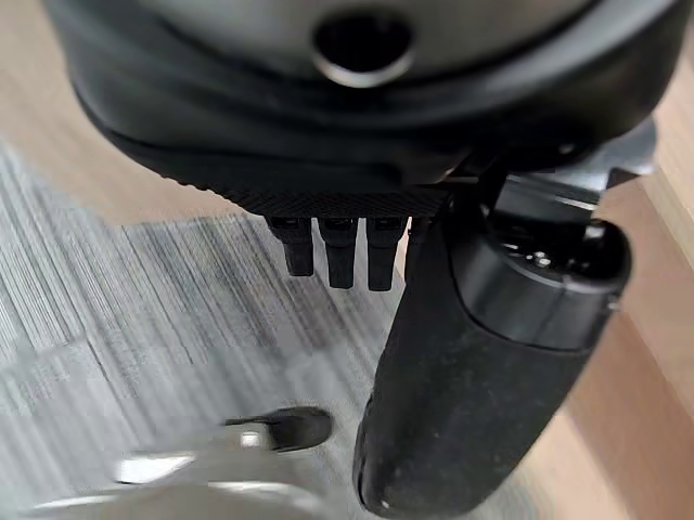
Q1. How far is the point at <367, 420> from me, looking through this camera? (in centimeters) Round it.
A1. About 9 cm.

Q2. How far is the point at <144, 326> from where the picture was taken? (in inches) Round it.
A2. About 21 in.

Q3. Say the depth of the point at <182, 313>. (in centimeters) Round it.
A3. About 54 cm.

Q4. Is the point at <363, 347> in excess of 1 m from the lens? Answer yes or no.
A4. No.

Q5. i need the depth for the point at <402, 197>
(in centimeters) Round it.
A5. About 8 cm.

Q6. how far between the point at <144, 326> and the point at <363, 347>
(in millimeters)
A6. About 362 mm.

